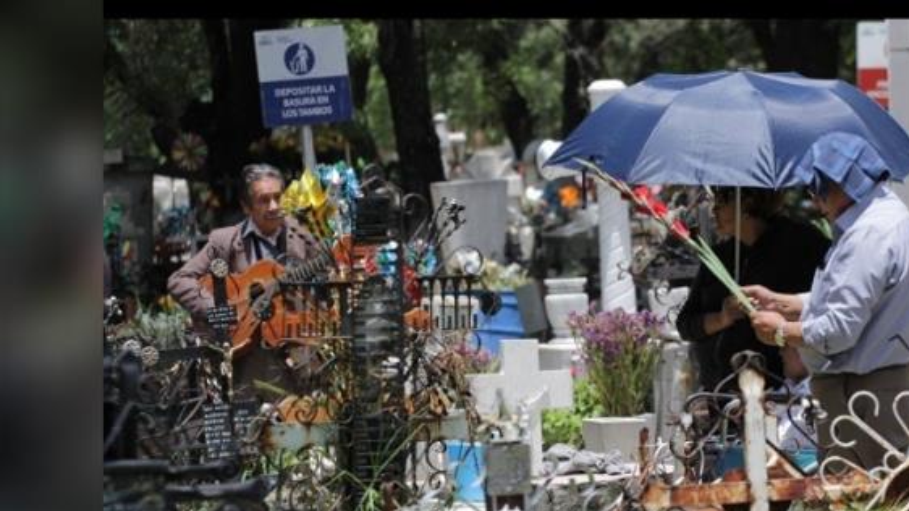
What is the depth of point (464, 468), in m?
14.418
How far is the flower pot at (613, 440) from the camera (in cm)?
1804.5
